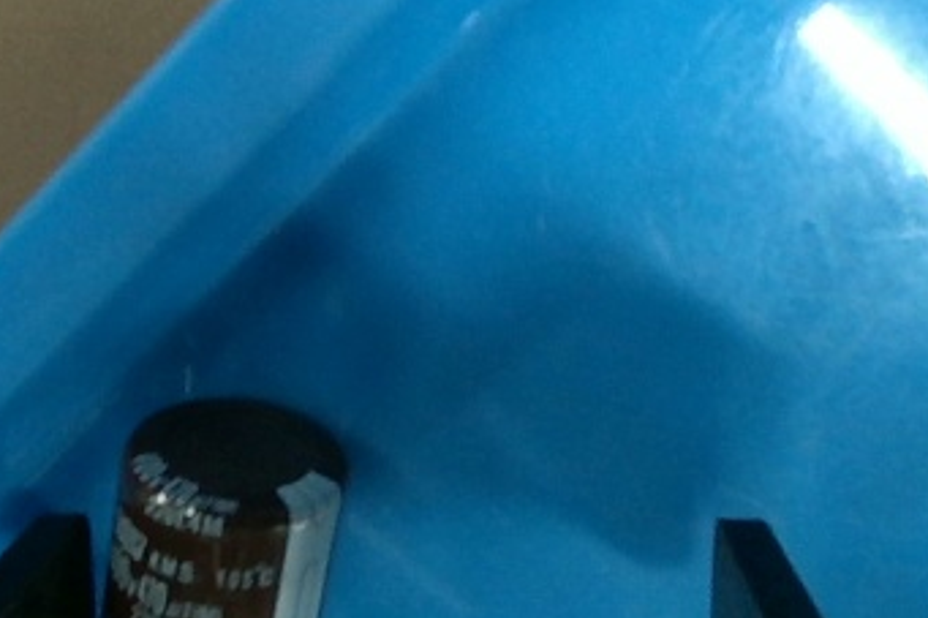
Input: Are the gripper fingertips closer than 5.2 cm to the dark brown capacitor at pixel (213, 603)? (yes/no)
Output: Yes
